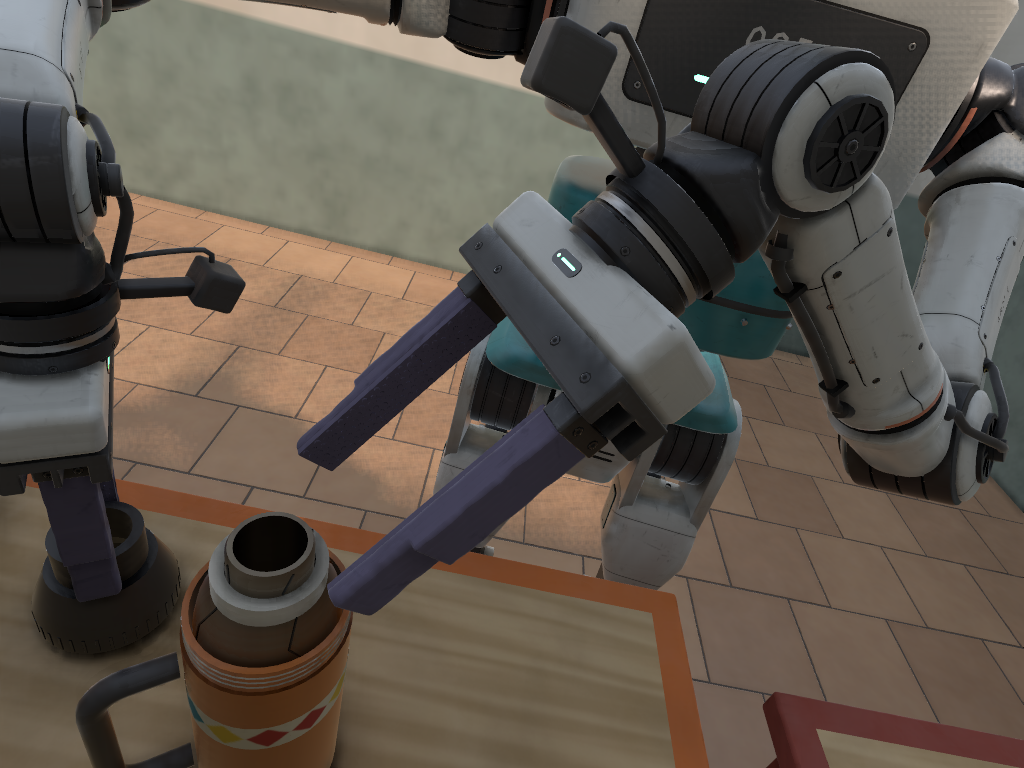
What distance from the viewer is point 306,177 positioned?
8.853 ft

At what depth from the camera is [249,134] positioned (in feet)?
8.559

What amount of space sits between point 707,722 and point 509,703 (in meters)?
1.087

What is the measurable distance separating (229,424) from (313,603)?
1.605m

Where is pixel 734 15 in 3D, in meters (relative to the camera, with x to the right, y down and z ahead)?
(0.163, -0.271, 0.435)

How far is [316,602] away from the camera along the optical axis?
0.288 meters

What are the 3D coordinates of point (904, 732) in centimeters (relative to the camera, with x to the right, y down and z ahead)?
(35.9, 31.9, 54.1)

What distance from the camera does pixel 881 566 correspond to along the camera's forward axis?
187.3 centimetres

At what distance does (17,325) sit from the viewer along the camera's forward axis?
27.7cm

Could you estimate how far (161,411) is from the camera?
1.698 meters

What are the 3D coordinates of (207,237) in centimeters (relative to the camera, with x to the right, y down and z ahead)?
(-134.1, -64.5, 260.8)

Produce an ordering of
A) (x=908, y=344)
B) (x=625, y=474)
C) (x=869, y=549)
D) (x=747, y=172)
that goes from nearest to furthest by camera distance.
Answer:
(x=747, y=172)
(x=908, y=344)
(x=625, y=474)
(x=869, y=549)

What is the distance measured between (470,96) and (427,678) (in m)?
2.466

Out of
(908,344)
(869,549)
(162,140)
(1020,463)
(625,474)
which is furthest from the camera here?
(162,140)

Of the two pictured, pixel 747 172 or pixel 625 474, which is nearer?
pixel 747 172

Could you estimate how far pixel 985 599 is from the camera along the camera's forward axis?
186.0 cm

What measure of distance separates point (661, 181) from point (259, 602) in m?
0.250

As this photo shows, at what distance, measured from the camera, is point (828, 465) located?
7.459 feet

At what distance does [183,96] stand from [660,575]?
278.3cm

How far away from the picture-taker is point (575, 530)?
1.695 m

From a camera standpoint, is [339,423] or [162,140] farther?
[162,140]

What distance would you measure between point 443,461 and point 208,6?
2463 millimetres

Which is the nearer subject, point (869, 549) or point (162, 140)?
point (869, 549)
